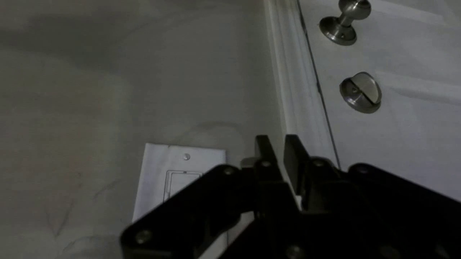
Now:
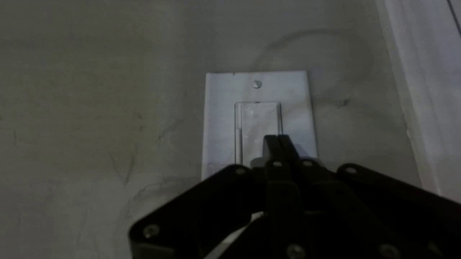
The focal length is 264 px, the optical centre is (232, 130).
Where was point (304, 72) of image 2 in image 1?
[223, 151]
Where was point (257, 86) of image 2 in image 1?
[186, 158]
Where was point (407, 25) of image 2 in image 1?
[296, 125]
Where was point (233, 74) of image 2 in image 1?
[168, 146]
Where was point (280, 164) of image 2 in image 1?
on the gripper
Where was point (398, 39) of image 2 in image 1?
hidden
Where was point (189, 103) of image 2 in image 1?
[128, 167]
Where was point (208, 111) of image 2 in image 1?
[143, 175]
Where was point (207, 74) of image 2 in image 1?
[147, 143]
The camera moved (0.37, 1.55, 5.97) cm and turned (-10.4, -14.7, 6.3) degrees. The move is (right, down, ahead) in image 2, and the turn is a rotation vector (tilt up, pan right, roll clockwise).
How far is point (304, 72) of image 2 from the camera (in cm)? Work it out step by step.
Same point in image 1: (223, 151)
Lens distortion: small
Corrected for the turn = (223, 151) rotated by (10.4, 14.7, -6.3) degrees = (292, 100)
Shift in y = 100 − 72 = 28 px
Pixels from centre = 100 − 130 = -30 px
Depth = (focal length × move down − pixels from centre × move ahead) / shift = (264 × 1.55 − (-30) × 5.97) / 28 = (409.2 − (-179.1)) / 28 = 588.3 / 28 = 21.0 cm
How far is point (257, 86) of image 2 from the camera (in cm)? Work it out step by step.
Same point in image 1: (186, 158)
Lens distortion: small
Corrected for the turn = (186, 158) rotated by (10.4, 14.7, -6.3) degrees = (255, 111)
Shift in y = 111 − 86 = 25 px
Pixels from centre = 111 − 130 = -19 px
Depth = (focal length × move down − pixels from centre × move ahead) / shift = (264 × 1.55 − (-19) × 5.97) / 25 = (409.2 − (-113.43)) / 25 = 522.63 / 25 = 20.9 cm
